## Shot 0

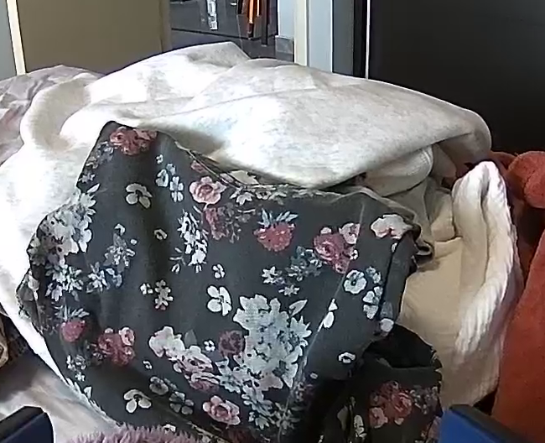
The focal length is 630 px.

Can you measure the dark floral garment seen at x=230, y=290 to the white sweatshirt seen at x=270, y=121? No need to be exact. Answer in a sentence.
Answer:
I get 0.16 m.
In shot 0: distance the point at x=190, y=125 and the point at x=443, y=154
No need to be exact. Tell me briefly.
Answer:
Roughly 0.18 m.
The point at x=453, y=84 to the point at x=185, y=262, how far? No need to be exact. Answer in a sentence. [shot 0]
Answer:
The distance is about 1.66 m.
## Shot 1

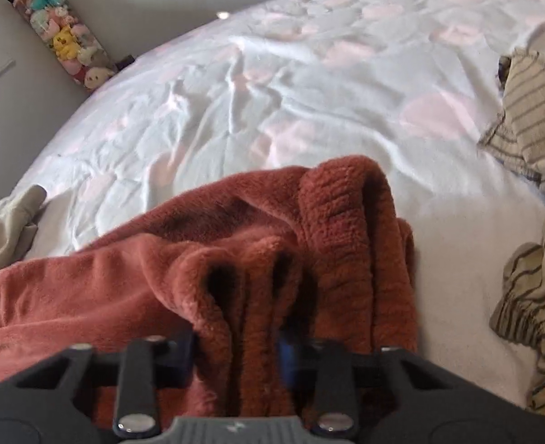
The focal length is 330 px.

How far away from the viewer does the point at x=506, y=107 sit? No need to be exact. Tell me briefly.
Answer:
Around 0.20 m.
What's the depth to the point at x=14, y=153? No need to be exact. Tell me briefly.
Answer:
Roughly 1.38 m.
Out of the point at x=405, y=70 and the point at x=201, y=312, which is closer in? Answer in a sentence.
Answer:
The nearer one is the point at x=201, y=312.
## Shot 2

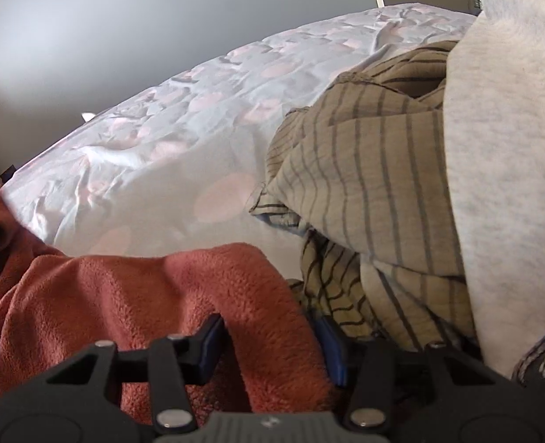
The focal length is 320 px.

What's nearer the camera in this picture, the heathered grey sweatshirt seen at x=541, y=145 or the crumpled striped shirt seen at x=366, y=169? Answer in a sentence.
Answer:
It's the heathered grey sweatshirt.
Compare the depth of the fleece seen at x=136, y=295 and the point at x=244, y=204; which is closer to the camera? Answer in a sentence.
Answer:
The fleece seen at x=136, y=295 is nearer the lens.
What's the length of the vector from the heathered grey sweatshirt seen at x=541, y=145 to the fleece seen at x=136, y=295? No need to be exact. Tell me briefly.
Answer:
About 0.18 m, straight-line.
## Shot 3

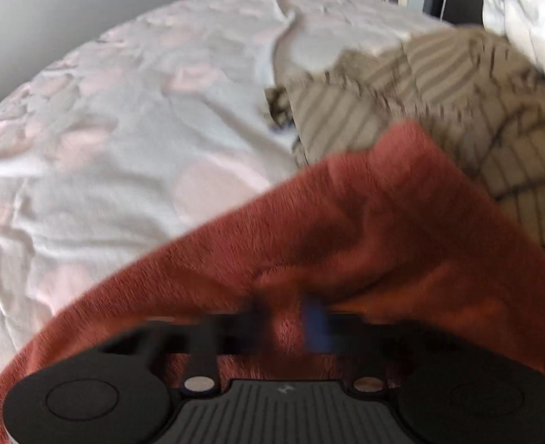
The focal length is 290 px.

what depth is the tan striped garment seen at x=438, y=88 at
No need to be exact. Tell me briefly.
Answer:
0.14 m.
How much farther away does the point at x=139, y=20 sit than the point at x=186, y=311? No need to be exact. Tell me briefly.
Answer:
0.44 m farther.
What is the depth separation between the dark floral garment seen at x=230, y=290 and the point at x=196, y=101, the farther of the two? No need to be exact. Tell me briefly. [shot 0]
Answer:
0.16 m farther.
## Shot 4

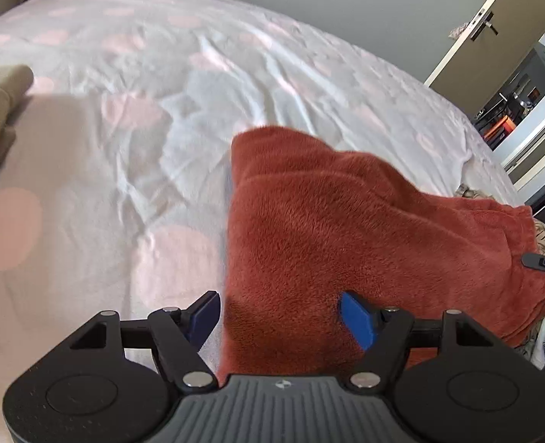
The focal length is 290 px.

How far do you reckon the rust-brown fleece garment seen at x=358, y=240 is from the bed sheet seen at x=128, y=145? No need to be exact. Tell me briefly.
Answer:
Around 0.22 m, point to point.
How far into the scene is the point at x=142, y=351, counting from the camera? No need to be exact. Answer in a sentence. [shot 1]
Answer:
It's 0.08 m away.
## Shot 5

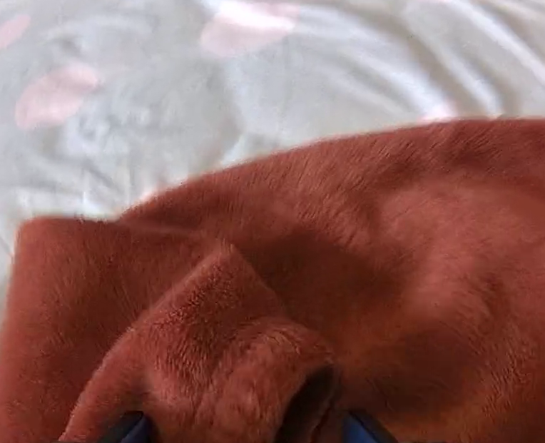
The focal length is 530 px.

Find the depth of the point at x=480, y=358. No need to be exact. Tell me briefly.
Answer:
Estimated at 0.15 m.
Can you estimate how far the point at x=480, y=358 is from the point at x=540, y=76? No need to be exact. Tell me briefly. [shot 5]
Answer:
Around 0.19 m.
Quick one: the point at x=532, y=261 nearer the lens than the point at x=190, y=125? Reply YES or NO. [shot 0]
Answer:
YES.
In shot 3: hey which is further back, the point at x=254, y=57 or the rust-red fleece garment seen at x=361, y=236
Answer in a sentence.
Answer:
It would be the point at x=254, y=57.
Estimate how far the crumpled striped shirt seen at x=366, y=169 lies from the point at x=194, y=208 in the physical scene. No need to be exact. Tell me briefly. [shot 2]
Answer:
Around 0.24 m.
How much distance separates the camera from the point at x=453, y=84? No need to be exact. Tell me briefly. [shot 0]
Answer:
About 1.81 m from the camera.
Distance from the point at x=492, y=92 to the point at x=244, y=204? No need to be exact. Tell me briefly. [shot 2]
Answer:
roughly 0.24 m
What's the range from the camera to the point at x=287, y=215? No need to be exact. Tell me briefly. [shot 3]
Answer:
0.14 m or so.
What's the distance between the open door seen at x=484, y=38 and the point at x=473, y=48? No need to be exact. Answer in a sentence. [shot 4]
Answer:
I'd say 0.12 m.
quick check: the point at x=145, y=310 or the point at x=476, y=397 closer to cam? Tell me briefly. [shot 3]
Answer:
Should be the point at x=476, y=397.
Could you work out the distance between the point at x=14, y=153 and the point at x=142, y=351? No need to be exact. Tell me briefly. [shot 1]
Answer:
About 1.89 m.
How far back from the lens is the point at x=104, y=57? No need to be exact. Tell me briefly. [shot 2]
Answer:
Looks like 1.42 m.
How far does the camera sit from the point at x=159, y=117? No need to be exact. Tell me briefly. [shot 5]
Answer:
0.32 m, roughly.
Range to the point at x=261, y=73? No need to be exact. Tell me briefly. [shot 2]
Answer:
About 0.60 m.
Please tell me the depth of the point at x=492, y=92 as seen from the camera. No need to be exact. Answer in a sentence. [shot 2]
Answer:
The depth is 0.10 m.
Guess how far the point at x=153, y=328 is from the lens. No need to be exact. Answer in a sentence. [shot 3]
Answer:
I'd say 0.08 m.
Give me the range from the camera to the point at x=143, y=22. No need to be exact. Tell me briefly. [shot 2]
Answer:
About 1.36 m from the camera.
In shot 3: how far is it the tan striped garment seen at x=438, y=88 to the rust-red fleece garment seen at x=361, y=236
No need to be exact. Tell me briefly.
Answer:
Roughly 0.10 m.
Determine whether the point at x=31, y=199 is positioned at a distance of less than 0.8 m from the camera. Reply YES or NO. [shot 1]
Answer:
YES.
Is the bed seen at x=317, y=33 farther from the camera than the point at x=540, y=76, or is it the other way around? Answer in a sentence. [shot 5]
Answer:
The bed seen at x=317, y=33 sits farther back.
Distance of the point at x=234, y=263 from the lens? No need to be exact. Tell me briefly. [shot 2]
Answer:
About 0.14 m.
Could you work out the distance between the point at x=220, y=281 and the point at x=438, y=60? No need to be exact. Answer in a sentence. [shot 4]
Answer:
I get 1.89 m.
